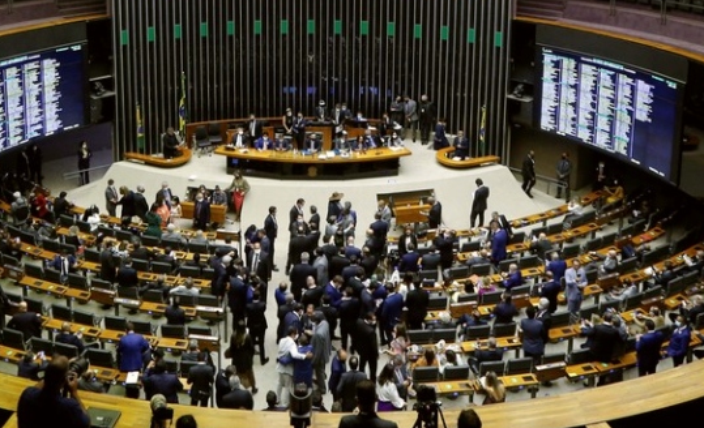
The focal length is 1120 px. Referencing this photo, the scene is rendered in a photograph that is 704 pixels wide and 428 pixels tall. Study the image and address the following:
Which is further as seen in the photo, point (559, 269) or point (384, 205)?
point (384, 205)

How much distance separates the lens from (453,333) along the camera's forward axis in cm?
1518

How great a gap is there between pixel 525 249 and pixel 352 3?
10180 mm

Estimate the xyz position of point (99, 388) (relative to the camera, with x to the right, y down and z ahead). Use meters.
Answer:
(-2.74, 1.89, 12.13)

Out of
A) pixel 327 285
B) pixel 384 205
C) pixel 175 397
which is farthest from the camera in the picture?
pixel 384 205

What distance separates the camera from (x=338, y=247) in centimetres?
1844

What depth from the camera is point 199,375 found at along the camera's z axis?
12.6 meters

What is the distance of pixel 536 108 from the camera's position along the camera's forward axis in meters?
24.1

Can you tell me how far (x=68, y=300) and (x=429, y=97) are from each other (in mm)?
12564

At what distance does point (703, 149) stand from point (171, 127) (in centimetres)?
1238

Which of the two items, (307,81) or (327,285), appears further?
(307,81)

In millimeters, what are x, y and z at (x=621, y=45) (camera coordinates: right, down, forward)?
(5095, -3206, 21402)

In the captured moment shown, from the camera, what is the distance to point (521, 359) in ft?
47.0

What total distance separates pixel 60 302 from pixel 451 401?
6726mm

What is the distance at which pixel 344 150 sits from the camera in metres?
24.1

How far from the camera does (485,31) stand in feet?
83.6

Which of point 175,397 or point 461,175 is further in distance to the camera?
point 461,175

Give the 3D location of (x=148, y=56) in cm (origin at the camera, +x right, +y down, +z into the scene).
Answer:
(-471, -364, 2578)

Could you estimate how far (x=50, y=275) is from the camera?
17.4 m

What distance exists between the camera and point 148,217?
65.7 feet

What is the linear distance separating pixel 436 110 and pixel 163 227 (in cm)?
861

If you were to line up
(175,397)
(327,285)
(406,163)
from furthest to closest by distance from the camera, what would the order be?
1. (406,163)
2. (327,285)
3. (175,397)

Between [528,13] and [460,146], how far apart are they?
3.41m
